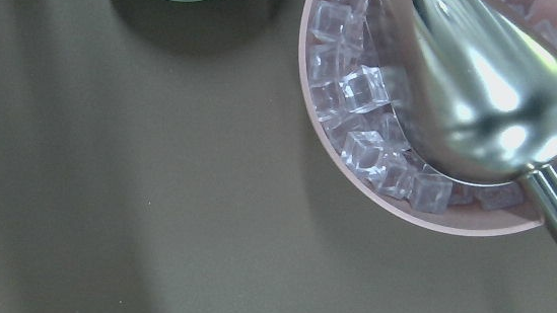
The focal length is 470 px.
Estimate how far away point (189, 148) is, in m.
0.344
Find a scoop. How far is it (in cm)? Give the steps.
Position in the image: (470, 74)
Edge pixels: (423, 158), (531, 28)
Span in pixels = sqrt((531 - 423)**2 + (158 - 28)**2) = 169 px
Real span ~ 9.2 cm
Distance from the camera = focal length * real span / span in pixels = 470 * 9.2 / 169 = 25.6 cm
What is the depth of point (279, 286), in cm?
34.6
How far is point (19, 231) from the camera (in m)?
0.340
